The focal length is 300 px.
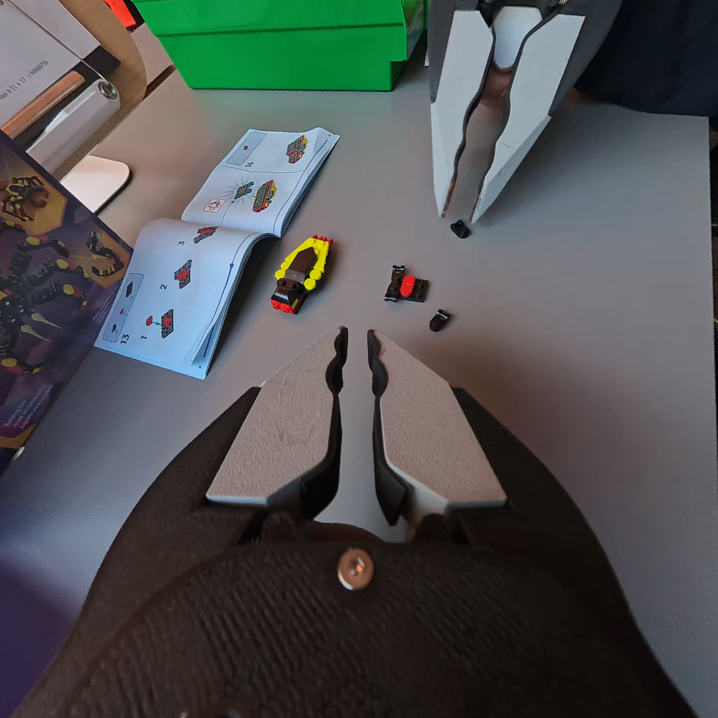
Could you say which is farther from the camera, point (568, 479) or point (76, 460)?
point (76, 460)

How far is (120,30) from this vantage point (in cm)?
26.0

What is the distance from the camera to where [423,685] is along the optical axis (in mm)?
39

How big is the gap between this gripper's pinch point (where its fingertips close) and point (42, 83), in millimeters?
308

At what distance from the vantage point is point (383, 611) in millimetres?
45

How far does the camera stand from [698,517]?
0.432 ft

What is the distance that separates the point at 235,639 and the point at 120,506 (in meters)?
0.18

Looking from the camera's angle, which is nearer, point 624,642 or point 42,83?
point 624,642

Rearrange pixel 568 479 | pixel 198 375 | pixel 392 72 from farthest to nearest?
pixel 392 72, pixel 198 375, pixel 568 479

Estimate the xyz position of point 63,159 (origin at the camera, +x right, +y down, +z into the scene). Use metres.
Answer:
(-0.223, -0.150, 0.227)

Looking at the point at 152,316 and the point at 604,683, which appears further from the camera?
the point at 152,316

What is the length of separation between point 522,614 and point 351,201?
0.27 metres

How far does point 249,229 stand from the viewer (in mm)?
250

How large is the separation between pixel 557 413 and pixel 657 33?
0.27 meters

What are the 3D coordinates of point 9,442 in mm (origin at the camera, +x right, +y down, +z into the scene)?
(-221, 53, 190)

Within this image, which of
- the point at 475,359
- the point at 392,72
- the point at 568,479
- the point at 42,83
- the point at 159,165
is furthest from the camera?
the point at 159,165

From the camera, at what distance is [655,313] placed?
0.17 m

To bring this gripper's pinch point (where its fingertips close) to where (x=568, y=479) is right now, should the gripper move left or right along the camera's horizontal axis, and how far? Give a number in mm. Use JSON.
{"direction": "right", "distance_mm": 101}

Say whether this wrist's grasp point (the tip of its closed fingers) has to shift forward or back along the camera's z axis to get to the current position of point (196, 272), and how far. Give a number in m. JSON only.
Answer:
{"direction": "forward", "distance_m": 0.062}

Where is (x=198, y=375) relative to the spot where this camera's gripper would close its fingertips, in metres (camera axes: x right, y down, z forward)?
(-0.106, 0.026, 0.047)

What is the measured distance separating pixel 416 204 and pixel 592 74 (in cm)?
17.5

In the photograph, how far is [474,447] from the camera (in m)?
0.08

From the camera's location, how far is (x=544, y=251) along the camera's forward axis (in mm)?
200

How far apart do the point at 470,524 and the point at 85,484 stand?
8.88 inches

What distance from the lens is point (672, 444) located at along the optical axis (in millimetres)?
145

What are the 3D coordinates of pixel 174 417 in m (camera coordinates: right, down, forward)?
(-0.117, 0.037, 0.191)

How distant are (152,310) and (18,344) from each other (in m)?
0.07
